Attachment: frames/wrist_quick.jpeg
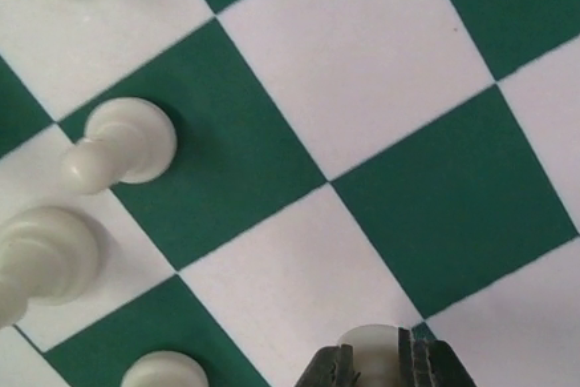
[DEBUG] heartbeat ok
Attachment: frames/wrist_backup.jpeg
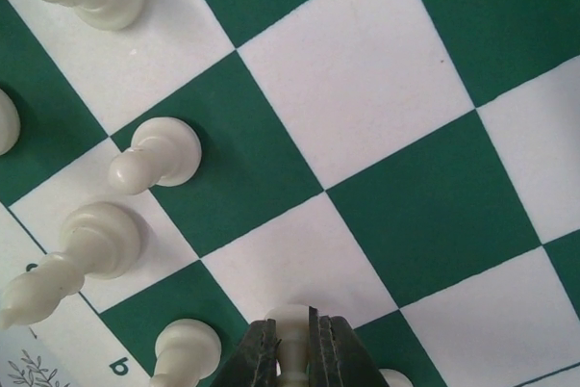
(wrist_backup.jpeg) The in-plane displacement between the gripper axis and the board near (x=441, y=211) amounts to 3 centimetres right and 3 centimetres up.
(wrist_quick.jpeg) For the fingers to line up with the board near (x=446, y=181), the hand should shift 1 centimetre right.
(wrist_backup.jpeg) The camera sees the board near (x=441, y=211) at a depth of 10 centimetres.
